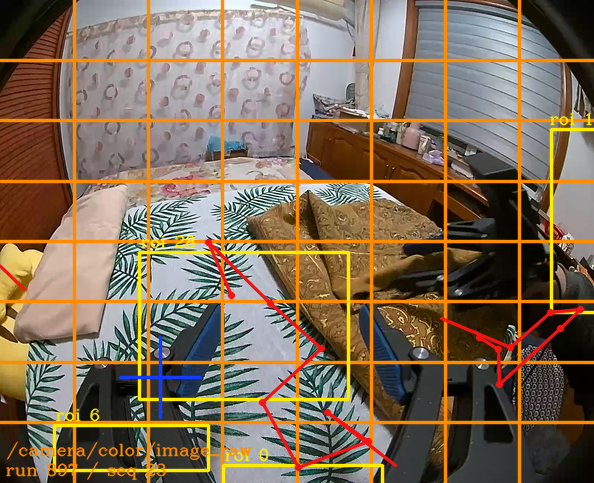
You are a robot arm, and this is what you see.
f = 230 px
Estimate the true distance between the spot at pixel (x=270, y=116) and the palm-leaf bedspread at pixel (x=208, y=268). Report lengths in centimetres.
191.5
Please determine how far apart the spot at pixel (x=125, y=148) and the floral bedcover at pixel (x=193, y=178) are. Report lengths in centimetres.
96.1
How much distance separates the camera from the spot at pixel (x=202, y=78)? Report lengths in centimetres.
131.4
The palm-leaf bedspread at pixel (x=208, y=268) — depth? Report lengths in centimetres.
23.3
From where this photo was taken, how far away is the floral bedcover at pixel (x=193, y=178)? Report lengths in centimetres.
105.0
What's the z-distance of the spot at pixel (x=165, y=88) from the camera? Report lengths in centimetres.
123.1
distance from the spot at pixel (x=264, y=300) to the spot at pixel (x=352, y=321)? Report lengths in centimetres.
8.3
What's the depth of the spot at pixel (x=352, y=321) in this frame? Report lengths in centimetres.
18.1
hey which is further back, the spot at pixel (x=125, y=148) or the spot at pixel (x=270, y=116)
spot at pixel (x=270, y=116)
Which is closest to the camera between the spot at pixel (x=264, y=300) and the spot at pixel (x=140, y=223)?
spot at pixel (x=264, y=300)
